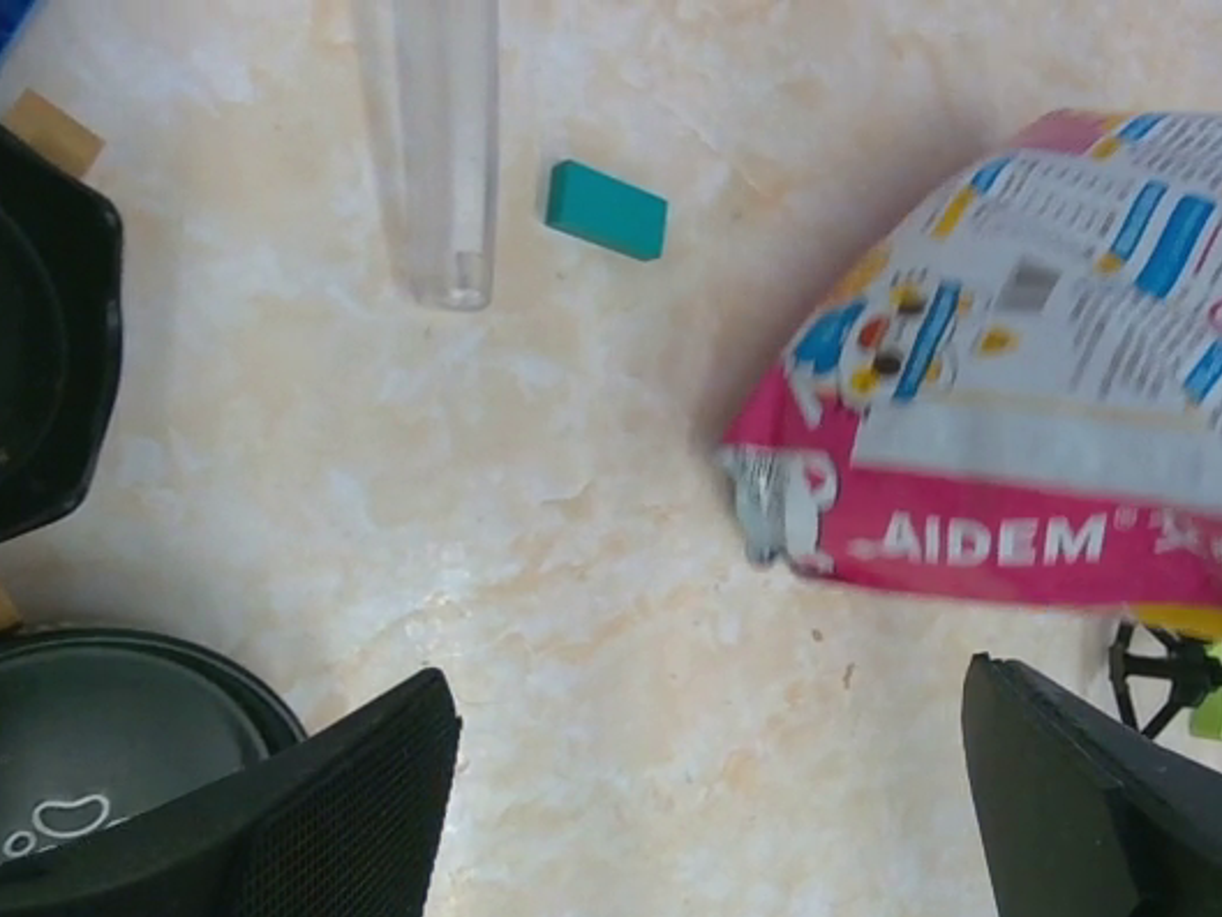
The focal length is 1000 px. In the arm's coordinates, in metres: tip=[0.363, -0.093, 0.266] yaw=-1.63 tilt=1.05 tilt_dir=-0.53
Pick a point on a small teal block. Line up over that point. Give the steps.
Small teal block: pixel (606, 209)
Going straight down, the gripper lands at: (274, 618)
Error right in the image ≈ 0.120 m
Error up in the image ≈ 0.164 m
Image right, in the arm's axes = (cos(yaw), sin(yaw)) = (cos(-1.63), sin(-1.63)) = (-0.059, -0.998)
Image up, in the arm's axes = (-sin(yaw), cos(yaw)) = (0.998, -0.059)
Move = error right × image right + error up × image up = 0.120 × (-0.059, -0.998) + 0.164 × (0.998, -0.059) = (0.157, -0.129) m
Goal = tip + move = (0.363, -0.093) + (0.157, -0.129) = (0.520, -0.222) m
Length of the move = √(0.157² + (-0.129)²) = 0.203 m
Already lined up (within 0.02 m)? 0.203 ≥ 0.02, so no
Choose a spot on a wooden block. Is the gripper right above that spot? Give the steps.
Wooden block: pixel (40, 125)
Going straight down, the gripper lands at: (274, 618)
Error right in the image ≈ -0.074 m
Error up in the image ≈ 0.134 m
Image right, in the arm's axes = (cos(yaw), sin(yaw)) = (cos(-1.63), sin(-1.63)) = (-0.059, -0.998)
Image up, in the arm's axes = (-sin(yaw), cos(yaw)) = (0.998, -0.059)
Move = error right × image right + error up × image up = -0.074 × (-0.059, -0.998) + 0.134 × (0.998, -0.059) = (0.138, 0.066) m
Goal = tip + move = (0.363, -0.093) + (0.138, 0.066) = (0.501, -0.027) m
Length of the move = √(0.138² + 0.066²) = 0.153 m
Lined up (within 0.02 m)? 0.153 ≥ 0.02, so no
